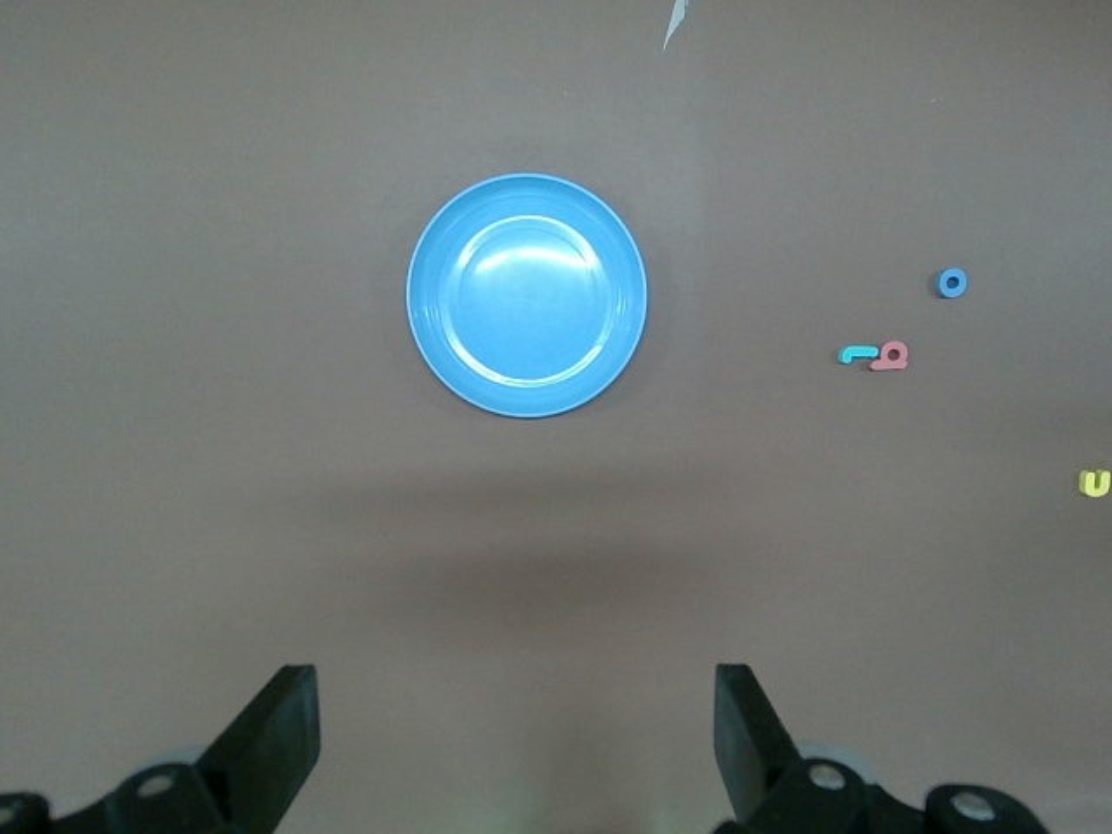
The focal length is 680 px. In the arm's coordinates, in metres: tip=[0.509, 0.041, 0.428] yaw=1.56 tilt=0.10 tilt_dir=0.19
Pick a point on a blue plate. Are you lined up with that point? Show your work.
Blue plate: at (527, 299)
Where the gripper would land: (539, 406)
Offset right in the image ~ -0.008 m
Offset up in the image ~ 0.090 m
Image right, in the arm's axes = (cos(yaw), sin(yaw)) = (cos(1.56), sin(1.56)) = (0.011, 1.000)
Image up, in the arm's axes = (-sin(yaw), cos(yaw)) = (-1.000, 0.011)
Move = offset right * image right + offset up * image up = -0.008 * (0.011, 1.000) + 0.090 * (-1.000, 0.011) = (-0.090, -0.007) m
Goal = tip + move = (0.509, 0.041) + (-0.090, -0.007) = (0.419, 0.034) m
Distance to move = sqrt((-0.090)**2 + (-0.007)**2) = 0.090 m
Lined up (within 0.02 m)? 0.090 >= 0.02, so no
